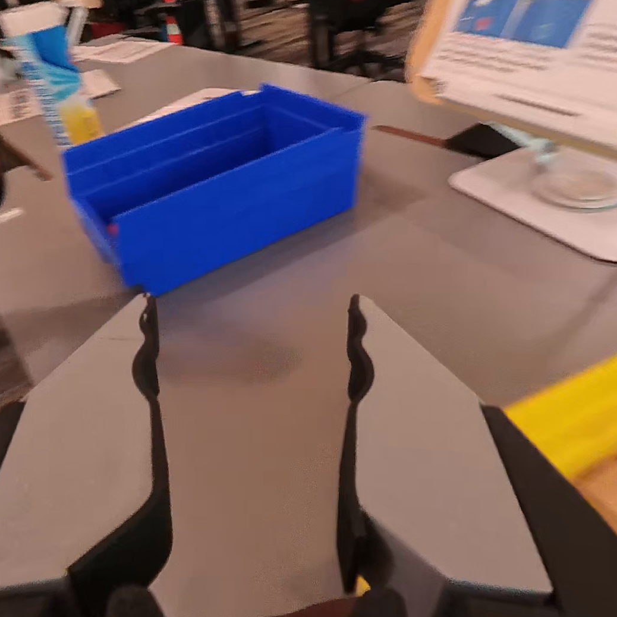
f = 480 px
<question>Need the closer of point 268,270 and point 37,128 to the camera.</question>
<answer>point 268,270</answer>
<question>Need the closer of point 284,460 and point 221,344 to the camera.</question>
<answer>point 284,460</answer>
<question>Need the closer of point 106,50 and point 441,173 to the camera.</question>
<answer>point 441,173</answer>
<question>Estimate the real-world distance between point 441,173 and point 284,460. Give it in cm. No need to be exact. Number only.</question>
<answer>44</answer>
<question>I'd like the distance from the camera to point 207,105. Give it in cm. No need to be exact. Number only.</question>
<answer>62</answer>
